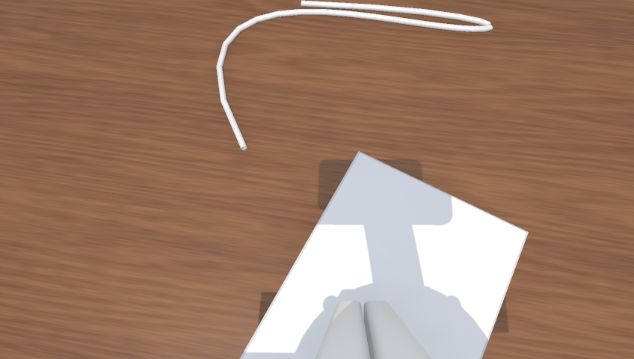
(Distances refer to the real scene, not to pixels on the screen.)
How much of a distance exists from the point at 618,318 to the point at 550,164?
0.242 ft

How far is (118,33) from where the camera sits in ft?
0.77

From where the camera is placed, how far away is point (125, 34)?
0.764ft

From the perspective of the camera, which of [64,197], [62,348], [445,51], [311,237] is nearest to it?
[311,237]

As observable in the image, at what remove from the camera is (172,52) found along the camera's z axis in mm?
226

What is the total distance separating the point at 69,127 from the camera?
0.21 meters

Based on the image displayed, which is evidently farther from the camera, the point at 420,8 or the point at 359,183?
the point at 420,8

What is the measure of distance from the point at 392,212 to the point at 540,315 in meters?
0.10

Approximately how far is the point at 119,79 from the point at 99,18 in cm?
5.2

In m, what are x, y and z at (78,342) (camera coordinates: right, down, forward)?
(-0.105, 0.072, 0.168)

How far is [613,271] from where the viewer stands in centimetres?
17.2

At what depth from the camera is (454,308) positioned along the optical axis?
111 millimetres

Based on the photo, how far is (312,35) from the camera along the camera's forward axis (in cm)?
22.8

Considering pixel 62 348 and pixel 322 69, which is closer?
pixel 62 348

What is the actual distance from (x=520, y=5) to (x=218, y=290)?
0.24m

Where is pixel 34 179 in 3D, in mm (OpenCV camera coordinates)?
(-147, 0, 199)

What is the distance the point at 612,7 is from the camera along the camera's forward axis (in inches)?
8.96
